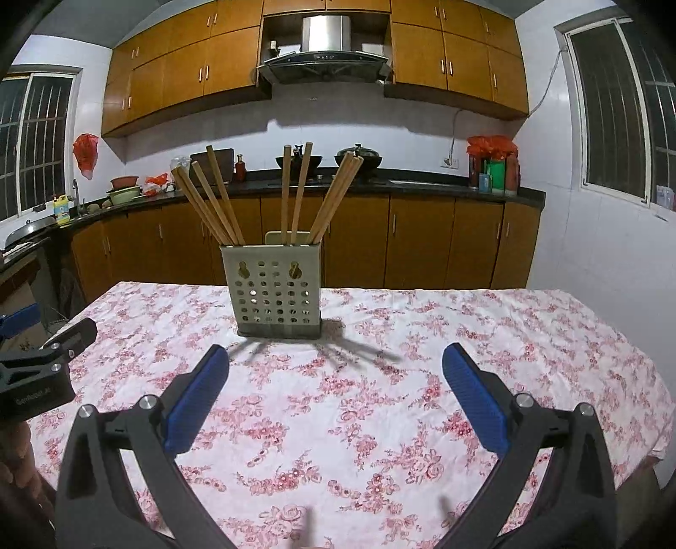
- Estimate, in the real 3D scene, the distance from the perforated holder at pixel (276, 291) to the surface at (409, 163). Answer in cm. Round it.
- about 189 centimetres
- How much distance separates the camera from the perforated holder at pixel (276, 291) in cm? Round it.
- about 34 centimetres
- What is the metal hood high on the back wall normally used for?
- It draws away smoke and steam from cooking.
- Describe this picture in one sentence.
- A gripper's open jaws are over a table with a pink floral cloth, where a grey holder with wooden sticks stands in front of a kitchen with brown cabinets.
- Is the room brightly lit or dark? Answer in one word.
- Bright
